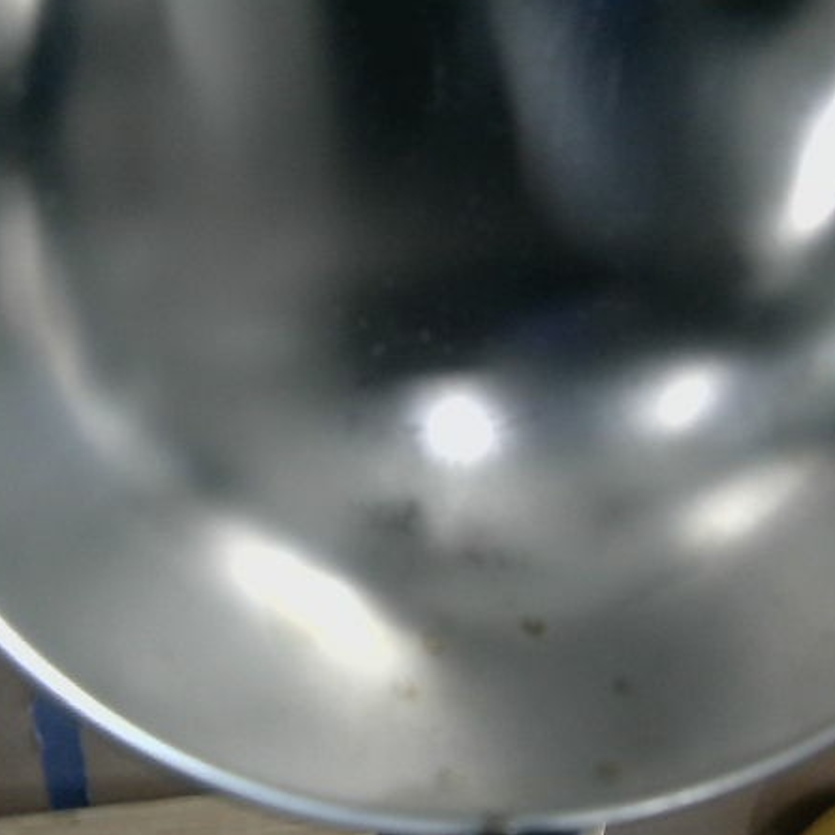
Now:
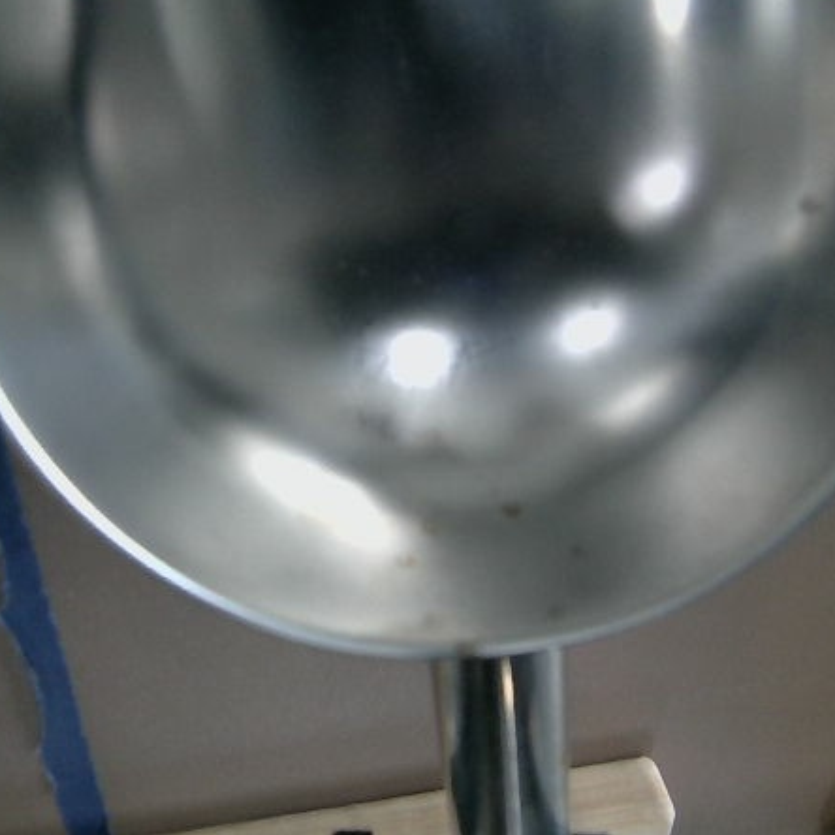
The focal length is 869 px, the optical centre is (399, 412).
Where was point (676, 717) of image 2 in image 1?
hidden
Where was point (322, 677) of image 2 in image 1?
hidden
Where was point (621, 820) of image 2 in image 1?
hidden
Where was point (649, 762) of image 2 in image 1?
hidden
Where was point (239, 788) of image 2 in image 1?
hidden
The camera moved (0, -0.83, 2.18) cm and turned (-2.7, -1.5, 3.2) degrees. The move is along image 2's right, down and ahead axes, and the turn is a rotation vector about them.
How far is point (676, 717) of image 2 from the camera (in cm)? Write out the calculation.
Match in image 1: hidden, so can't triangulate
Estimated depth ≈ 21.4 cm
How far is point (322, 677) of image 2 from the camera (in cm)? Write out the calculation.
Match in image 1: hidden, so can't triangulate
Estimated depth ≈ 18.2 cm
